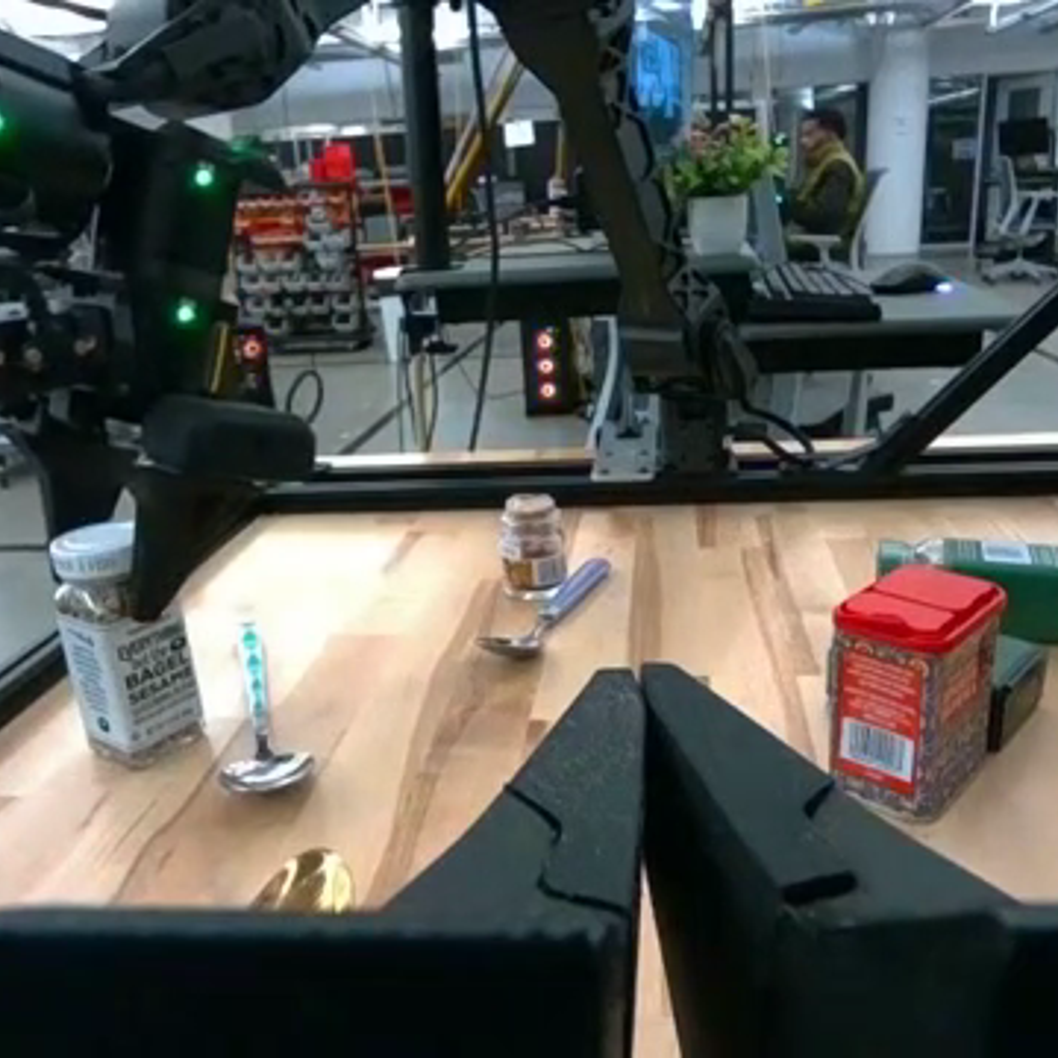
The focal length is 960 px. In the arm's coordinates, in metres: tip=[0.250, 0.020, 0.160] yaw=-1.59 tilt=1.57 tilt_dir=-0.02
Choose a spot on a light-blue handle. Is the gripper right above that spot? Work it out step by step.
Light-blue handle: pixel (260, 712)
Where the gripper would land: below the image
Gap right in the image ≈ -0.168 m
Gap up in the image ≈ 0.319 m
Image right, in the arm's axes = (cos(yaw), sin(yaw)) = (cos(-1.59), sin(-1.59)) = (-0.019, -1.000)
Image up, in the arm's axes = (-sin(yaw), cos(yaw)) = (1.000, -0.019)
Move = gap right × image right + gap up × image up = -0.168 × (-0.019, -1.000) + 0.319 × (1.000, -0.019) = (0.322, 0.162) m
New position = tip + move = (0.250, 0.020) + (0.322, 0.162) = (0.572, 0.182) m
Distance to move = √(0.322² + 0.162²) = 0.360 m
Lined up (within 0.02 m)? 0.360 ≥ 0.02, so no
